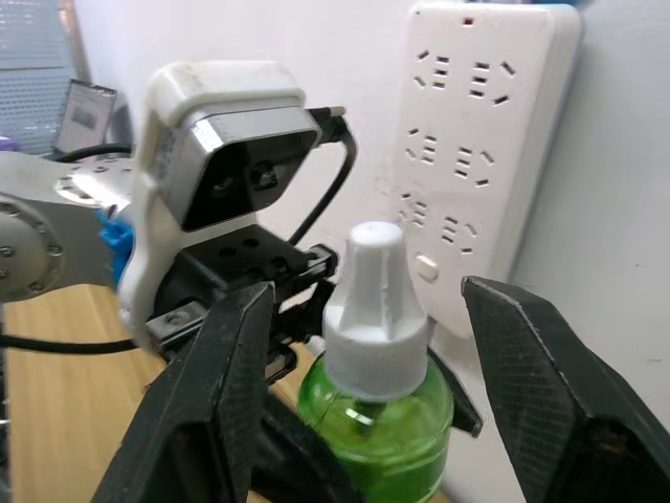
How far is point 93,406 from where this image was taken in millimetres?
409

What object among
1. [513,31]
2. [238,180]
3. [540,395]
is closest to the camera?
[540,395]

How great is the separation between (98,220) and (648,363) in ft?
0.897

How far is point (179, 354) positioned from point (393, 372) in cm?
5.0

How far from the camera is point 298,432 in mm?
101

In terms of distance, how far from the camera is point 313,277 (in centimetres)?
16.3

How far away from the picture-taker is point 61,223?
0.622ft

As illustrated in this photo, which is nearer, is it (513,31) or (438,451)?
(438,451)

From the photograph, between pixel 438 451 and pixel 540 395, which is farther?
pixel 438 451

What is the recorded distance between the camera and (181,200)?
4.95 inches

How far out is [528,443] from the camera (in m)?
0.071

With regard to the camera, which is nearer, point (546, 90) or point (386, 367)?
point (386, 367)

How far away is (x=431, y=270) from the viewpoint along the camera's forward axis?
0.813 feet

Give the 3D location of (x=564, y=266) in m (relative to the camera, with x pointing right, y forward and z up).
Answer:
(0.122, 0.219, -0.008)

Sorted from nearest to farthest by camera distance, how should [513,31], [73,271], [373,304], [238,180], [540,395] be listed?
[540,395] < [373,304] < [238,180] < [513,31] < [73,271]

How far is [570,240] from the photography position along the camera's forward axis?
8.38 inches

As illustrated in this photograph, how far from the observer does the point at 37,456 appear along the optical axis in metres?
0.363

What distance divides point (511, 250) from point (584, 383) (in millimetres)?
159

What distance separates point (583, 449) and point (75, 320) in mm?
598

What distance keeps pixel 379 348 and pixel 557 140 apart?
6.56 inches

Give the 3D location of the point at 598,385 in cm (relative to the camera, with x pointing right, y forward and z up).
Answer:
(4.0, 6.2, -2.0)

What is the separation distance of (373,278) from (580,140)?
15.9 cm

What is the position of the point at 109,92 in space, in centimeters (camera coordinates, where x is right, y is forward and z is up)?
(-50.4, 88.8, 35.1)
